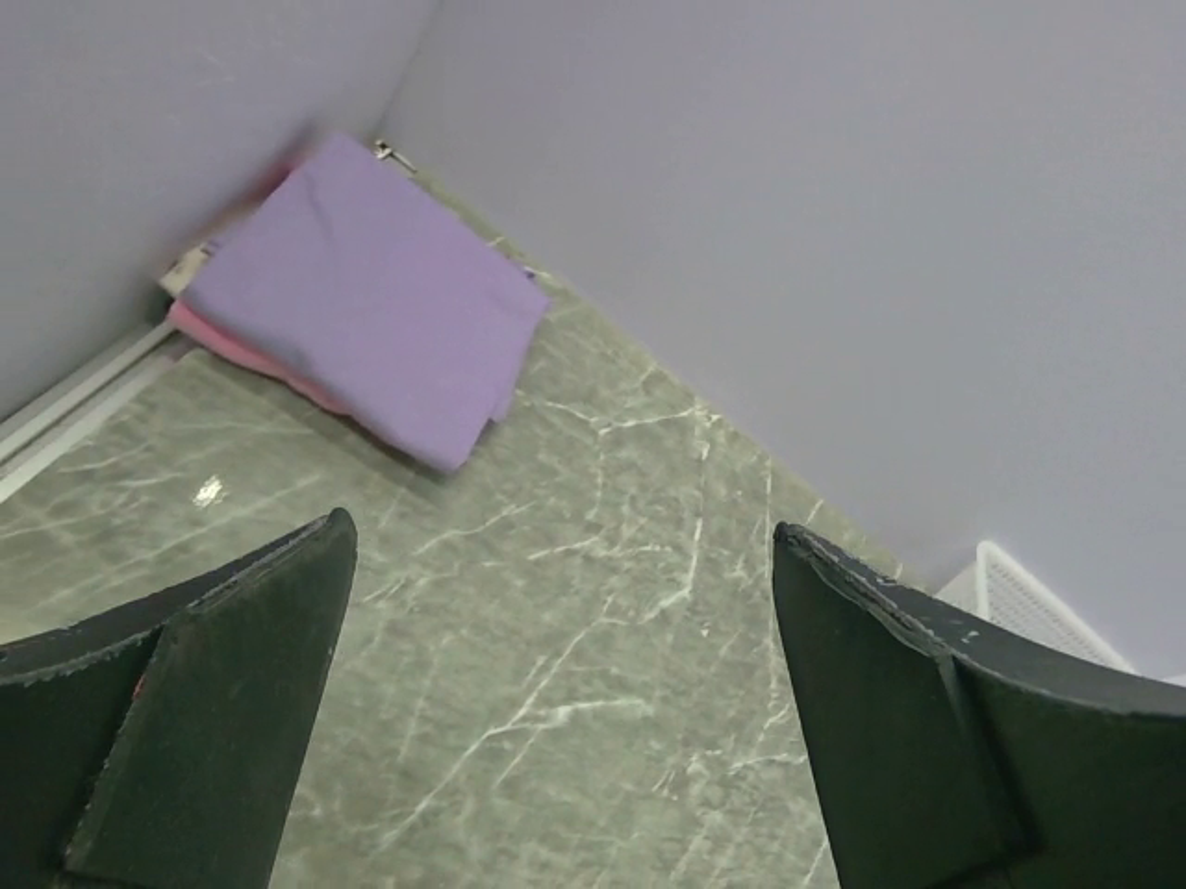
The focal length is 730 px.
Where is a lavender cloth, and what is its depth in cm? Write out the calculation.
Pixel: (353, 278)
Endpoints: (255, 212), (512, 388)
Size in pixels = √((512 − 255)² + (388 − 212)²) = 311 px
Real size ≈ 24.5 cm
Depth = focal length × real size ÷ size in pixels = 730 × 24.5 ÷ 311 = 57.5 cm
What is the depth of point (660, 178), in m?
0.720
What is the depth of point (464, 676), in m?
0.539
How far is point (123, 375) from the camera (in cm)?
51.4
